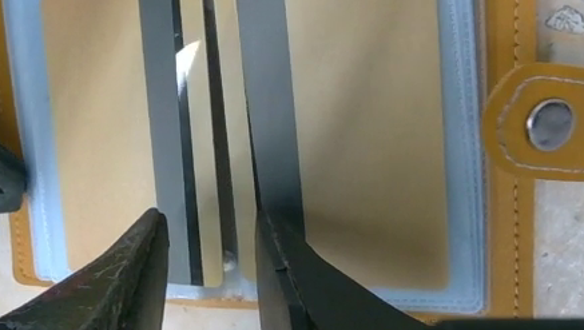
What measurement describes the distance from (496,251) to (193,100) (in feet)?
0.282

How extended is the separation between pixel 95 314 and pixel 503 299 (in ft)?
0.344

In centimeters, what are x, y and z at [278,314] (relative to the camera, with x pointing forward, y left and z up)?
(9.1, 0.2, -2.3)

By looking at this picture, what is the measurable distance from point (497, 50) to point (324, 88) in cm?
4.1

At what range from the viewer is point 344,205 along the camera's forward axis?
14.9 centimetres

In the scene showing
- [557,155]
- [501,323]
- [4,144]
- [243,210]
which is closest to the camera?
[501,323]

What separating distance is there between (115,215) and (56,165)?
26 millimetres

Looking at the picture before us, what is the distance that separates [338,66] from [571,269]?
0.072 metres

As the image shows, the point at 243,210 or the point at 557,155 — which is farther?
the point at 243,210

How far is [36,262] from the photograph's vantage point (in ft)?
0.607

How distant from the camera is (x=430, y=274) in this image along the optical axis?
5.77 inches

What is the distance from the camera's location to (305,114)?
0.487 ft

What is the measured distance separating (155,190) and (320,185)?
0.048 meters

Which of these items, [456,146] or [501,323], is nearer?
[501,323]

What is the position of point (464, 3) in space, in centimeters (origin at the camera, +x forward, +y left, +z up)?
(13.5, -3.9, 3.7)

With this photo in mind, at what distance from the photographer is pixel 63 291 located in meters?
0.088

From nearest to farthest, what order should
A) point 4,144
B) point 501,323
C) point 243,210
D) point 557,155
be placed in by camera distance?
1. point 501,323
2. point 557,155
3. point 243,210
4. point 4,144

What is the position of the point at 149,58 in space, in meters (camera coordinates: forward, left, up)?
(0.158, 0.040, 0.030)

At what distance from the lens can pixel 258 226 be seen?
5.51 inches

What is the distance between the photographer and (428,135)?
14.1 cm

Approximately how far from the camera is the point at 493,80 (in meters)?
0.140

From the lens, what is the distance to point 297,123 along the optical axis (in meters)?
0.149

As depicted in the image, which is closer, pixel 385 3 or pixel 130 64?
pixel 385 3
